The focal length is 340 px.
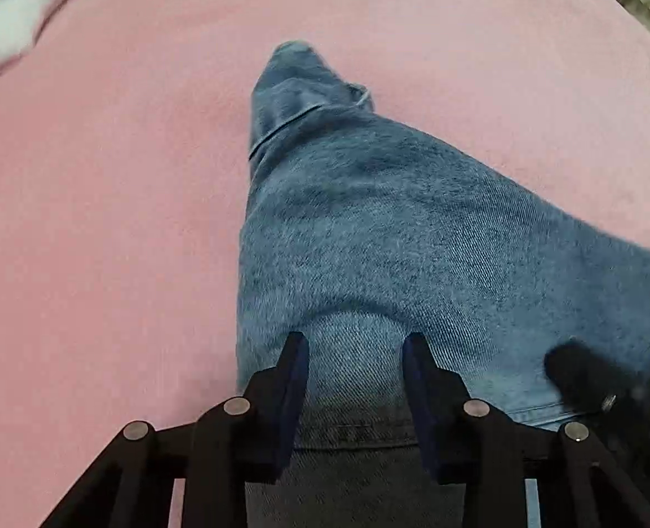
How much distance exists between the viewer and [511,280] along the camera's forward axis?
4.57 inches

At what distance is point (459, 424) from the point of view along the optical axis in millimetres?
69

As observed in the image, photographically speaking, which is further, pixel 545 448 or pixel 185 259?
pixel 185 259

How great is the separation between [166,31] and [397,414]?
0.36m

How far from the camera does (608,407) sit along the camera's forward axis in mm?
91

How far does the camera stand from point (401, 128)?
130 millimetres

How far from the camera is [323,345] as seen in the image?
106mm

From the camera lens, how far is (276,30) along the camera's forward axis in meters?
0.23

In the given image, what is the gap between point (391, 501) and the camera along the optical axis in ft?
0.29

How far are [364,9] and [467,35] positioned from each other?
0.09 m

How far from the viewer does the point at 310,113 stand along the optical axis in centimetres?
12.7

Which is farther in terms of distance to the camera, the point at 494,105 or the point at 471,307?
the point at 494,105

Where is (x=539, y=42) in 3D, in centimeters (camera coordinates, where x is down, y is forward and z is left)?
(-21.2, 22.6, -20.0)

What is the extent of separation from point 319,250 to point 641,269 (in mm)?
174

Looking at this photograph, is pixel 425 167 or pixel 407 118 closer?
pixel 425 167

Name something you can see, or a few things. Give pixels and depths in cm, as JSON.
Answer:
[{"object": "jeans", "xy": [407, 238], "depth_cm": 11.4}]

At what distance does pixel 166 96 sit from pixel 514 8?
0.37 m

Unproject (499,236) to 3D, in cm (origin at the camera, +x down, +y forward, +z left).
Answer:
(-1.0, 11.9, -6.7)
